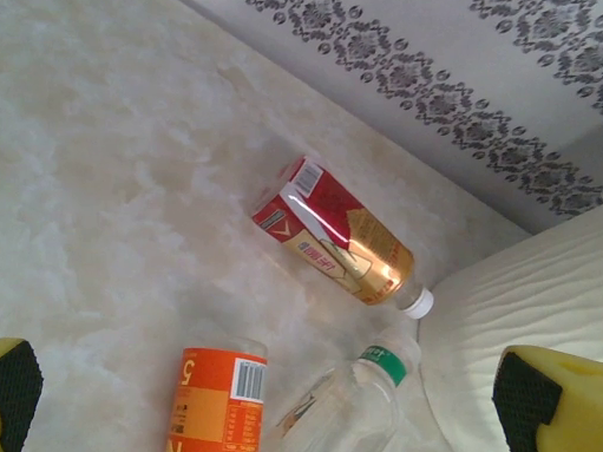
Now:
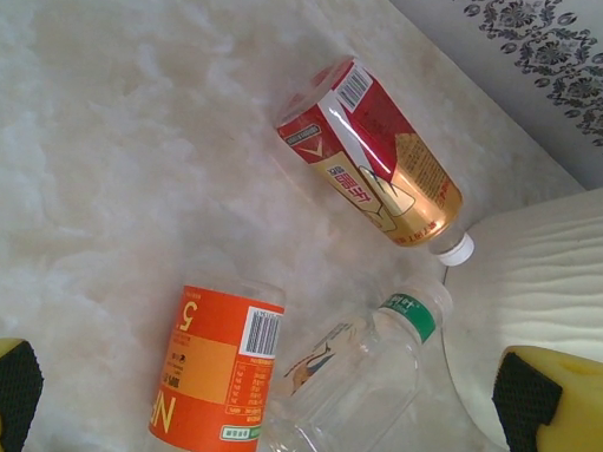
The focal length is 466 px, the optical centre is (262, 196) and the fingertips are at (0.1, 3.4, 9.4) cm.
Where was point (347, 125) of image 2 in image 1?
[306, 208]
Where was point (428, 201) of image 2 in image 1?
[383, 262]
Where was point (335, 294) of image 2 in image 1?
[317, 353]
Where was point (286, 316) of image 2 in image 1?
[271, 371]
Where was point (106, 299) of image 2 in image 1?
[120, 368]
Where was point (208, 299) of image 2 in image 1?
[202, 355]
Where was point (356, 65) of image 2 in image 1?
[308, 160]
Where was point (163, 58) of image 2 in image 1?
[155, 171]
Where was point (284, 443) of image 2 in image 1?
out of view
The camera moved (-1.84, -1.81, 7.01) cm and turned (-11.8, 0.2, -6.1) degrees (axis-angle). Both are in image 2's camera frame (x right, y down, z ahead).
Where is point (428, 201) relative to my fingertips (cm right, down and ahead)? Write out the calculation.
Same point in image 1: (383, 262)
Lens distortion: small
Without the rotation = (383, 262) rotated by (11.8, -0.2, 6.1) degrees = (377, 178)
Parallax in x = 377 - 428 = -51 px
Pixels from centre = 377 - 262 = 115 px
Depth = (focal length · move right - pixels from centre · move ahead) / parallax = (466 · (-1.84) - 115 · 7.01) / (-51) = (-857.44 - 806.15) / (-51) = -1663.59 / (-51) = 32.6 cm
Right of the camera = (x - centre x) · depth / focal length = (428 - 262) · 32.6 / 466 = 11.6 cm
Down from the camera = (y - centre y) · depth / focal length = (201 - 196) · 32.6 / 466 = 0.3 cm
From the fingertips = (right, down, depth) - fingertips = (11.6, 0.3, 32.6) - (0.1, 3.4, 9.4) = (11.5, -3.1, 23.2) cm
Between the fingers? no
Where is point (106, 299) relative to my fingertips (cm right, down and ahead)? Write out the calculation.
Same point in image 1: (120, 368)
Lens distortion: small
Without the rotation = (120, 368) rotated by (11.8, -0.2, 6.1) degrees = (113, 251)
Parallax in y = 251 - 299 = -48 px
Pixels from centre = 251 - 196 = 55 px
Depth = (focal length · move down - pixels from centre · move ahead) / parallax = (466 · (-1.81) - 55 · 7.01) / (-48) = (-843.46 - 385.55) / (-48) = -1229.01 / (-48) = 25.6 cm
Right of the camera = (x - centre x) · depth / focal length = (106 - 262) · 25.6 / 466 = -8.6 cm
Down from the camera = (y - centre y) · depth / focal length = (299 - 196) · 25.6 / 466 = 5.7 cm
From the fingertips = (right, down, depth) - fingertips = (-8.6, 5.7, 25.6) - (0.1, 3.4, 9.4) = (-8.7, 2.3, 16.2) cm
Between the fingers? no
